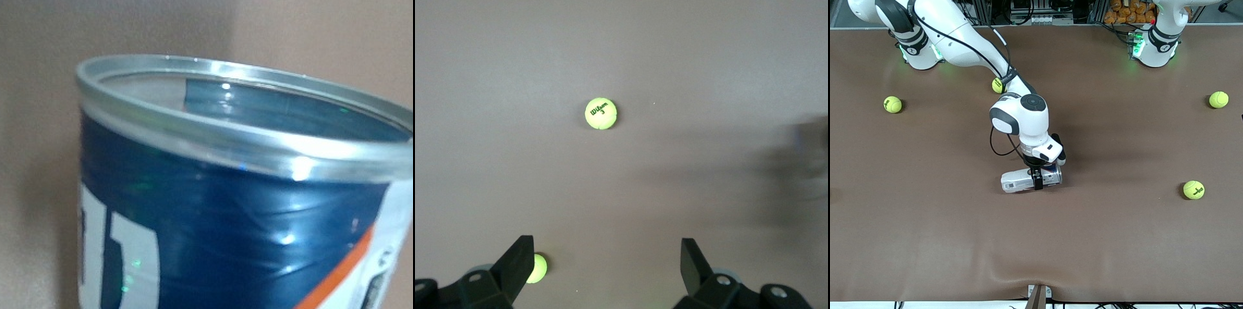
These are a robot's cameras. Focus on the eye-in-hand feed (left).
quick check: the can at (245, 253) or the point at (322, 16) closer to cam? The closer one is the can at (245, 253).
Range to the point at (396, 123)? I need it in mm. The point at (396, 123) sits about 174 mm away.
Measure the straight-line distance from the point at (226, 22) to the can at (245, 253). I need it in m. Estimated: 0.132 m.
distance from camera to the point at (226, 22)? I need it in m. That's 0.189 m.
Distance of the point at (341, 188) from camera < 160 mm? yes
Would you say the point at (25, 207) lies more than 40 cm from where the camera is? no
